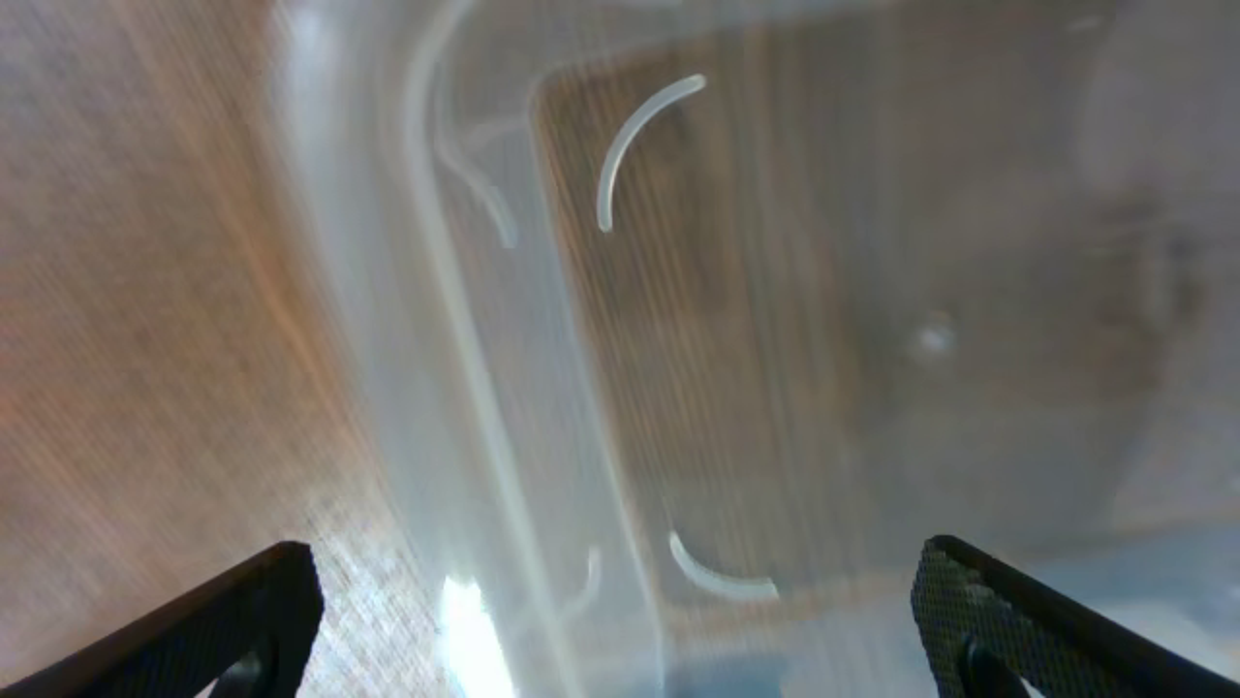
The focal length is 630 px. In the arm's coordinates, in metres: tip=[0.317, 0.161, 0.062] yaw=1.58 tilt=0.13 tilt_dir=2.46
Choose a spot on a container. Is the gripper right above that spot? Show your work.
Container: at (781, 262)
Going straight down, the gripper lands at: (597, 382)
Gap right in the image: about 0.045 m
Gap up in the image: about 0.032 m
Image right, in the arm's axes = (cos(yaw), sin(yaw)) = (cos(1.58), sin(1.58)) = (-0.009, 1.000)
Image up, in the arm's axes = (-sin(yaw), cos(yaw)) = (-1.000, -0.009)
Move = gap right * image right + gap up * image up = 0.045 * (-0.009, 1.000) + 0.032 * (-1.000, -0.009) = (-0.032, 0.045) m
Target = tip + move = (0.317, 0.161) + (-0.032, 0.045) = (0.285, 0.206) m
Length of the move = sqrt((-0.032)^2 + 0.045^2) = 0.055 m
Lined up (within 0.02 m)? 0.055 >= 0.02, so no
